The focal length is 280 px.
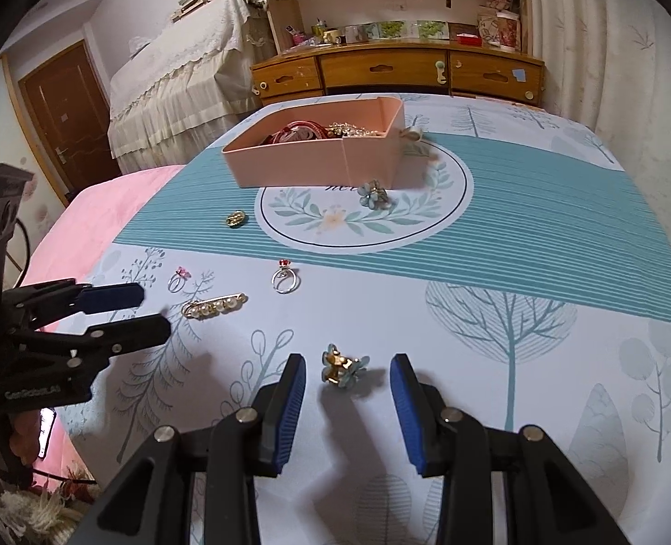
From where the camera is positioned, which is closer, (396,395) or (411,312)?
(396,395)

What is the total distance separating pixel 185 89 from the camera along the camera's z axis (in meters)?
1.056

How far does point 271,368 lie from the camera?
0.145 metres

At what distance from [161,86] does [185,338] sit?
5.724 feet

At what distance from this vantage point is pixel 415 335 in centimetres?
14.1

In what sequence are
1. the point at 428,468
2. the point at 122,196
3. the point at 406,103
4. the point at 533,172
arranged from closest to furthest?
the point at 428,468 < the point at 533,172 < the point at 406,103 < the point at 122,196

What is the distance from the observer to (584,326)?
11.7 centimetres

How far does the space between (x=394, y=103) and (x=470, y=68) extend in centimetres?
78.2

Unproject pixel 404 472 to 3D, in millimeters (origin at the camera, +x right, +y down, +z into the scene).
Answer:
(29, 88, 98)

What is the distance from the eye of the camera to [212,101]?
1.077 meters

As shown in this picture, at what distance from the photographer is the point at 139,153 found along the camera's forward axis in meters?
1.501

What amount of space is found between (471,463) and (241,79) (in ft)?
4.890

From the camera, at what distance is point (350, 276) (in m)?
0.176

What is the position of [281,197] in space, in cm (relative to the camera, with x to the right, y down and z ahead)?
(-5.1, -7.0, 25.4)

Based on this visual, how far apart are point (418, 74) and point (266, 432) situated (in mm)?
1101

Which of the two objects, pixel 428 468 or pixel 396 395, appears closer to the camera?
pixel 428 468

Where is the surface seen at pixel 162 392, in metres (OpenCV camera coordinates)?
(-0.113, 0.076, 0.146)

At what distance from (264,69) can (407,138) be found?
112.7cm

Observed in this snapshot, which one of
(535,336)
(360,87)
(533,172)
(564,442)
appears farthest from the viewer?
(360,87)

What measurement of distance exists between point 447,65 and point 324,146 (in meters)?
0.896

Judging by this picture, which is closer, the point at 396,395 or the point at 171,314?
the point at 396,395

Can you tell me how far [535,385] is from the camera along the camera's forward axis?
4.20 inches

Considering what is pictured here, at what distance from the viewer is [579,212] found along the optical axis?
0.174 m
